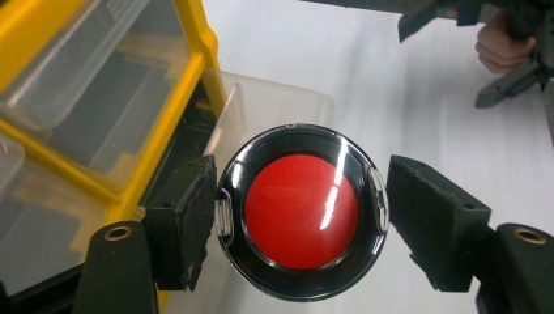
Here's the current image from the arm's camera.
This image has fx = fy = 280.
[request] Has the surface at x=165, y=126 got more than 24 centimetres of space between it and the camera?
[A] No
[B] Yes
[reply] [A]
[request] What's the camera depth reading for the surface at x=251, y=128?
[A] 27.9 centimetres
[B] 16.3 centimetres
[reply] [A]
[request] depth from camera for the round black-rimmed red-centred case near x=301, y=211
[A] 6.0 centimetres
[B] 8.5 centimetres
[reply] [B]
[request] Say the depth of the surface at x=292, y=138.
[A] 19.4 centimetres
[B] 9.1 centimetres
[reply] [B]
[request] What distance separates the surface at x=16, y=69 from the camera?
[A] 21.0 centimetres
[B] 10.0 centimetres
[C] 4.8 centimetres
[D] 44.0 centimetres
[reply] [B]
[request] What's the distance to the surface at x=0, y=145 from the camera position?
[A] 6.4 centimetres
[B] 9.8 centimetres
[reply] [B]
[request] Tell me how far into the scene the surface at x=33, y=85 sits, measured from the camera.
[A] 4.0 centimetres
[B] 10.4 centimetres
[C] 6.4 centimetres
[D] 2.5 centimetres
[reply] [B]
[request] The surface at x=292, y=138 is how far from the round black-rimmed red-centred case near x=301, y=211?
[A] 0.4 centimetres
[B] 0.7 centimetres
[C] 2.3 centimetres
[D] 1.3 centimetres
[reply] [C]
